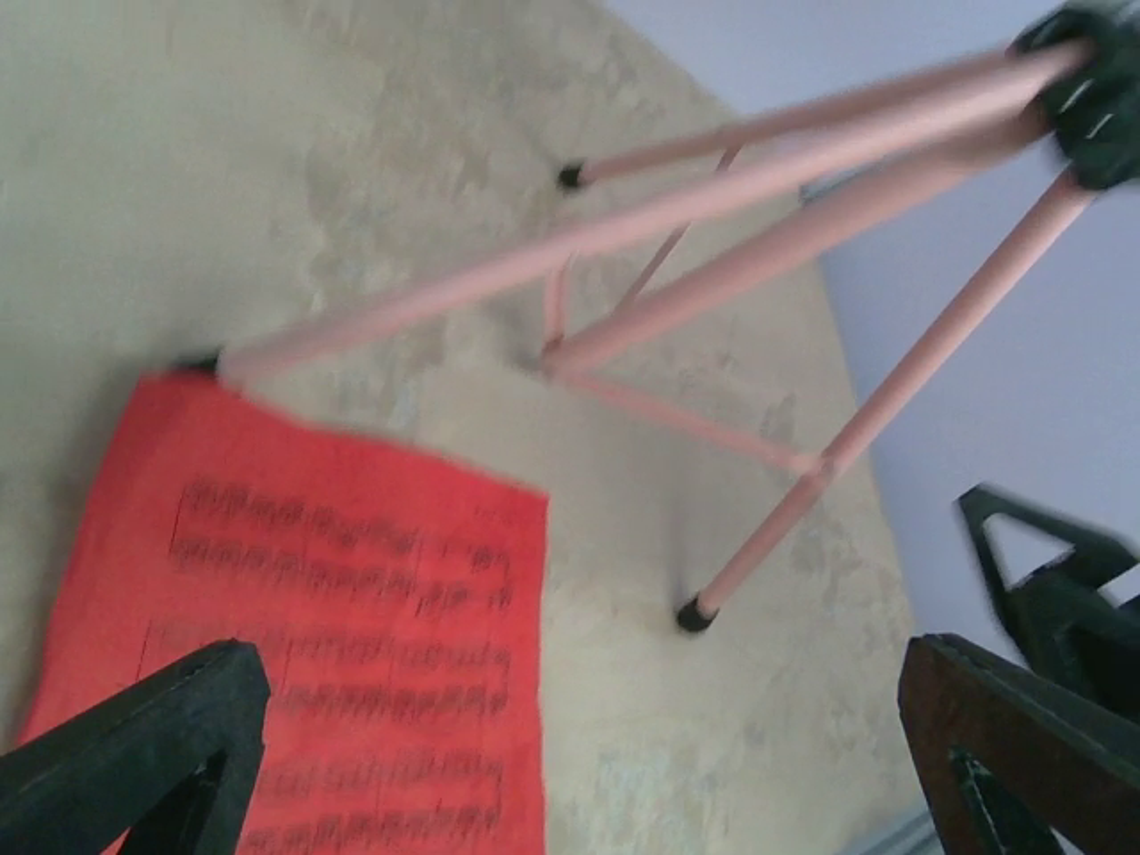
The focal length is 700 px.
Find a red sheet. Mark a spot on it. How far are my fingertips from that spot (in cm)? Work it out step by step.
Where the fingertips would meet: pixel (581, 676), depth ~ 9.5 cm
Red sheet: pixel (303, 626), depth ~ 26.1 cm
Forward = object depth - fingertip depth = 26.1 - 9.5 = 16.6 cm
Right of the fingertips ~ -10.2 cm
Down from the fingertips ~ 4.0 cm
Distance = sqrt(forward**2 + right**2 + down**2) = sqrt(16.6**2 + (-10.2)**2 + 4.0**2) = 19.9 cm
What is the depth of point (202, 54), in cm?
31.1
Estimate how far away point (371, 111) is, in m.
0.377
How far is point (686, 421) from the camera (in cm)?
49.5
